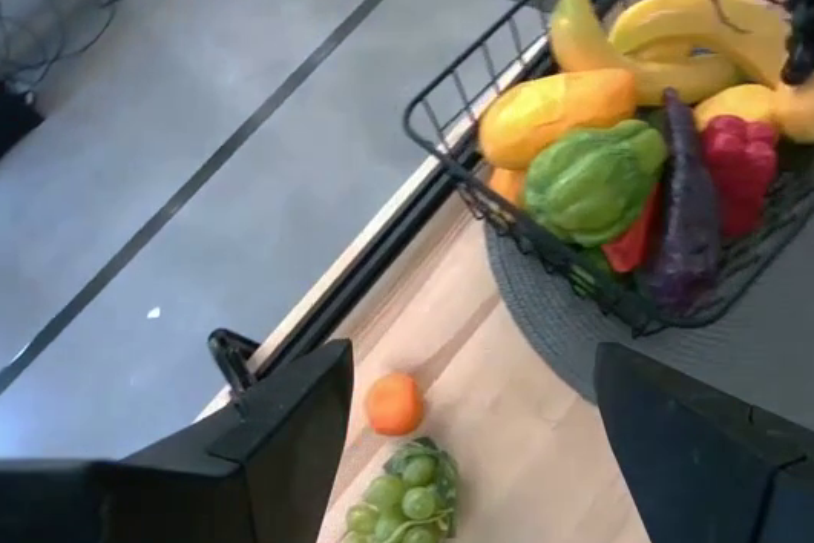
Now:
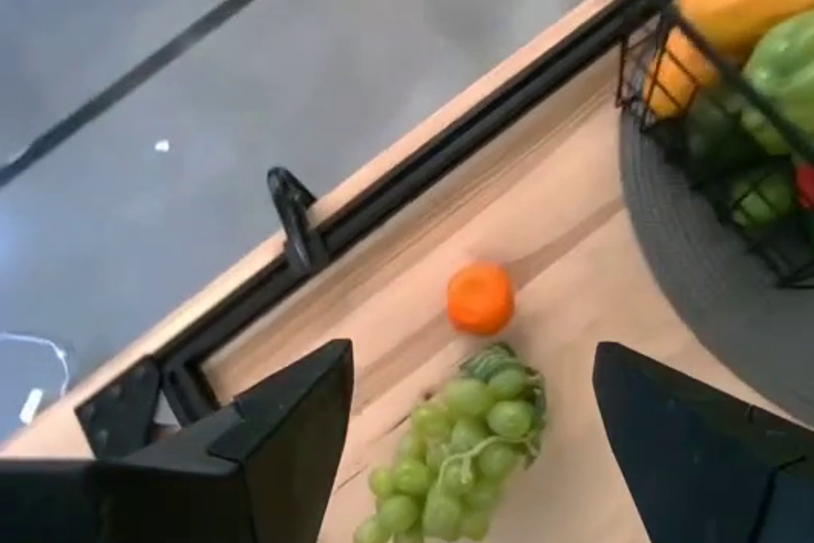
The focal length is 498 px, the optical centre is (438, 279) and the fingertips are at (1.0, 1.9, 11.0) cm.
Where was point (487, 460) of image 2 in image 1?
out of view
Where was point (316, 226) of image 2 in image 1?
[255, 371]
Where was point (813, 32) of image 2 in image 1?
[549, 162]
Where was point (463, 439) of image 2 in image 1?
[384, 529]
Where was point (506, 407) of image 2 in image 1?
[414, 493]
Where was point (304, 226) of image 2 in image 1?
[243, 375]
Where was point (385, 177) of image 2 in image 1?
[306, 317]
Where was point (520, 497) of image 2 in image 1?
out of view
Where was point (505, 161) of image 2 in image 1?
[400, 283]
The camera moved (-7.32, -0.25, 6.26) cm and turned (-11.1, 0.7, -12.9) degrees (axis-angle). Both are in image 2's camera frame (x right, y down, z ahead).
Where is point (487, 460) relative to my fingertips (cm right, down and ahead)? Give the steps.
Same point in image 1: out of view, so can't triangulate
Estimated depth ≈ 24.6 cm
Right of the camera = (x - centre x) · depth / focal length = (487 - 438) · 24.6 / 498 = 2.4 cm
Down from the camera = (y - centre y) · depth / focal length = (460 - 279) · 24.6 / 498 = 8.9 cm
From the fingertips = (right, down, depth) - fingertips = (2.4, 8.9, 24.6) - (1.0, 1.9, 11.0) = (1.4, 7.0, 13.6) cm
Would the fingertips close on that exact spot? no
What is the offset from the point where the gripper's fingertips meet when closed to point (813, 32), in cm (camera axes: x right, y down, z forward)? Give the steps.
Same point in image 1: (549, 162)
Lens distortion: small
With the camera's turn undone = (549, 162) rotated by (11.1, -0.7, 12.9) degrees = (585, 85)
Parallax in x = 585 - 813 = -228 px
Pixels from centre = 585 - 438 = 147 px
Depth = (focal length · move right - pixels from centre · move ahead) / parallax = (498 · (-7.32) - 147 · 6.26) / (-228) = (-3645.36 - 920.22) / (-228) = -4565.58 / (-228) = 20.0 cm
Right of the camera ≈ 15.3 cm
Down from the camera ≈ -10.0 cm
From the fingertips = (right, down, depth) - fingertips = (15.3, -10.0, 20.0) - (1.0, 1.9, 11.0) = (14.3, -11.9, 9.0) cm
Would the fingertips close on that exact spot? no
